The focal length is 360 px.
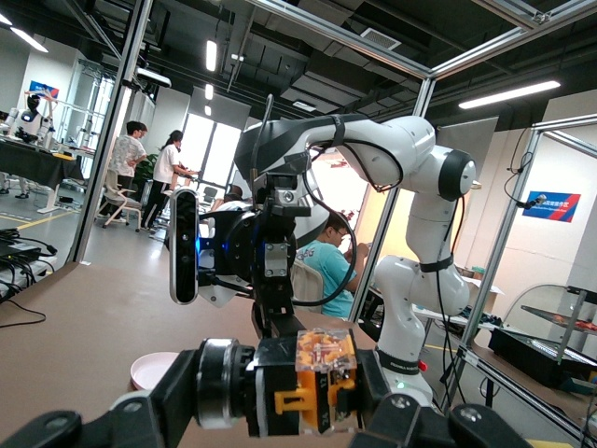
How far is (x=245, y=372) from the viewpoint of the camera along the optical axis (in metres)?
0.14

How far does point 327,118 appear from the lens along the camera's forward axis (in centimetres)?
55.6

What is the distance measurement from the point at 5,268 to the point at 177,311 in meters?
0.51

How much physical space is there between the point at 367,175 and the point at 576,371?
1616 mm

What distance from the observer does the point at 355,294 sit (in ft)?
5.42

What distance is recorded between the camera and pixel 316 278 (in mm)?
2032

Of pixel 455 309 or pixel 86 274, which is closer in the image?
pixel 455 309

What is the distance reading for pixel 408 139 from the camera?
640 millimetres

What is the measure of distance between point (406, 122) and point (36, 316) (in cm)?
96.5

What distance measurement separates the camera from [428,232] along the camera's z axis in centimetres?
85.1

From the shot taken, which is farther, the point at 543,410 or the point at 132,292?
the point at 543,410

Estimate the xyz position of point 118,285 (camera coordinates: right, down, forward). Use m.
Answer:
(-0.638, 0.198, 1.249)

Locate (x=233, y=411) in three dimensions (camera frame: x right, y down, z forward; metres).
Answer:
(-0.026, 0.071, 0.140)

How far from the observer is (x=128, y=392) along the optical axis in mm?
708

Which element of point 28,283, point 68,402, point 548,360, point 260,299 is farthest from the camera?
point 548,360

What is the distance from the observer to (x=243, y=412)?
14.1 cm

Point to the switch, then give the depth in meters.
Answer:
(317, 372), 0.136 meters

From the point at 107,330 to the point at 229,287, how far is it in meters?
0.69
